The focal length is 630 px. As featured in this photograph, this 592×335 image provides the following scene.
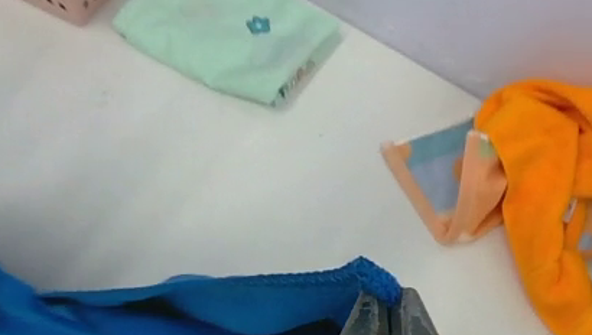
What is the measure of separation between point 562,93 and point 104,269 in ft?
1.480

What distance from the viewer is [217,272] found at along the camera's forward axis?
1.845 feet

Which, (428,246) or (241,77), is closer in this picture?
(428,246)

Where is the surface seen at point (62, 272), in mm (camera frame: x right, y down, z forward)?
(-192, 89, 552)

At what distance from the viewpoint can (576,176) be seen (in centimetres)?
57.4

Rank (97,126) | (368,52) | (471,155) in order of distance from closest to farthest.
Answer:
(471,155) → (97,126) → (368,52)

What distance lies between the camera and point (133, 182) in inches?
23.80

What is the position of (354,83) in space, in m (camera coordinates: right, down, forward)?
(0.067, -0.092, 0.696)

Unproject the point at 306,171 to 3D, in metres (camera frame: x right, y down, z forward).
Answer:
(0.013, 0.004, 0.629)

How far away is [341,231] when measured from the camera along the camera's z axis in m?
0.595

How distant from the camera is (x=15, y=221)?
22.58 inches

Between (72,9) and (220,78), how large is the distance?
0.513ft

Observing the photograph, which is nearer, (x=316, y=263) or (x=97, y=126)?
(x=316, y=263)

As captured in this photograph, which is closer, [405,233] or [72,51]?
[405,233]

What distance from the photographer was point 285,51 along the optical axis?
0.683 metres

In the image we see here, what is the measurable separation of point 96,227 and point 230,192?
0.393 ft

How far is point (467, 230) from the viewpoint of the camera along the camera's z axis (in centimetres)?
58.7

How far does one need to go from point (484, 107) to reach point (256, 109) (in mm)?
238

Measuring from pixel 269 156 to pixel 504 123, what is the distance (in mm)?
233

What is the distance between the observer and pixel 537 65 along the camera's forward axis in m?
0.633

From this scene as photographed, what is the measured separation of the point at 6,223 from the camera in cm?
57.2

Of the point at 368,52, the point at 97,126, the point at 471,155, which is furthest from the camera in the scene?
the point at 368,52

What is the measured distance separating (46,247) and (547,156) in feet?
1.497
